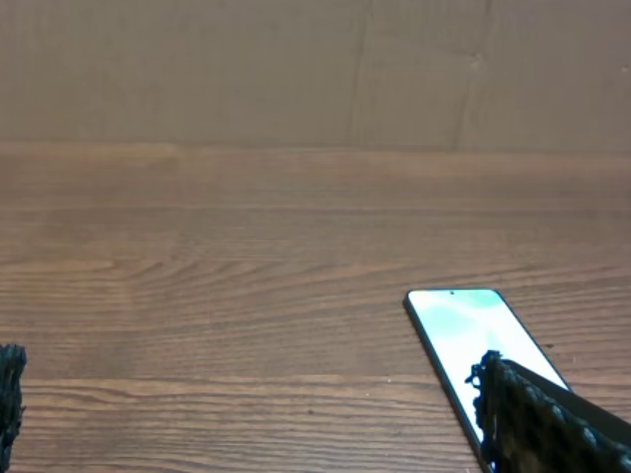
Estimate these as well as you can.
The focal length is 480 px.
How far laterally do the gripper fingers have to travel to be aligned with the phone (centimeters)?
right by 15.0 cm

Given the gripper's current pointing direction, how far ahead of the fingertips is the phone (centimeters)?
20.1 cm

